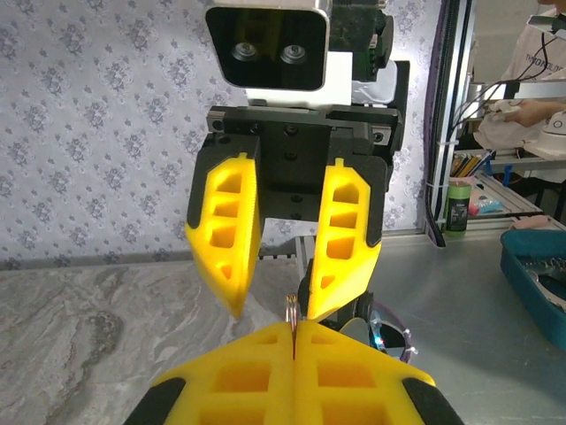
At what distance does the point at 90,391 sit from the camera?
0.45 m

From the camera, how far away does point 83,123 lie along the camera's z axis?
66.3 centimetres

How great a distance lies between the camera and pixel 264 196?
7.54 inches

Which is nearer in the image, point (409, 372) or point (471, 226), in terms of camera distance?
point (409, 372)

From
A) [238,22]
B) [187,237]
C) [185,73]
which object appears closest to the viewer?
[238,22]

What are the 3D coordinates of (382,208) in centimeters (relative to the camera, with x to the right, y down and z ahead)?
(3.8, -0.2, 13.9)

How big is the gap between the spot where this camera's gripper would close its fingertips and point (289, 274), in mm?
573

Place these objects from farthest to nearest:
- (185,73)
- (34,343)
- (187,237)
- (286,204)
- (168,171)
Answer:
(168,171) > (185,73) > (34,343) > (286,204) > (187,237)

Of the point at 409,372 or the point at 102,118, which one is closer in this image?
the point at 409,372

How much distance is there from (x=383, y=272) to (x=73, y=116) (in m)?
0.66

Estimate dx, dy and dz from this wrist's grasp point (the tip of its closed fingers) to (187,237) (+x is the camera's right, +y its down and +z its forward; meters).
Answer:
(-0.041, -0.025, 0.046)

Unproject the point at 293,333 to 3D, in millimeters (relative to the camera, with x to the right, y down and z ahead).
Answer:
(1, 29, 82)

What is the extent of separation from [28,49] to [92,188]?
26.8cm

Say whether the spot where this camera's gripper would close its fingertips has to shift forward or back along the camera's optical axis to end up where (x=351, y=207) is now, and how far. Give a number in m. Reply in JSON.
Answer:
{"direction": "forward", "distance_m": 0.048}

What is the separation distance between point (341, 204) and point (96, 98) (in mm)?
664

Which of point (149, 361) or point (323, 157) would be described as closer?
point (323, 157)

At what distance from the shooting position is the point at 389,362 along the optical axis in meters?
0.07

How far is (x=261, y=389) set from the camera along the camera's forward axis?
0.239ft

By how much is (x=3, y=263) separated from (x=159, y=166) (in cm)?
46.4

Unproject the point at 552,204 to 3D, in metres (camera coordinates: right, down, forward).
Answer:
(1.193, -0.037, 1.543)

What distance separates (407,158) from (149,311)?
56.8 centimetres

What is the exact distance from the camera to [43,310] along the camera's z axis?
60.2cm

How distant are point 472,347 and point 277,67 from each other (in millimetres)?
504

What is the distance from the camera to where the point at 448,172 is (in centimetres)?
68.8

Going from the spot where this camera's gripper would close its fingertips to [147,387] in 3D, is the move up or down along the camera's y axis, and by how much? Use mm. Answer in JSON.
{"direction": "down", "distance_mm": 196}

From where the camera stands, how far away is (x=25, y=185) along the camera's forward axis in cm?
71.6

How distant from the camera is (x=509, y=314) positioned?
1.747 ft
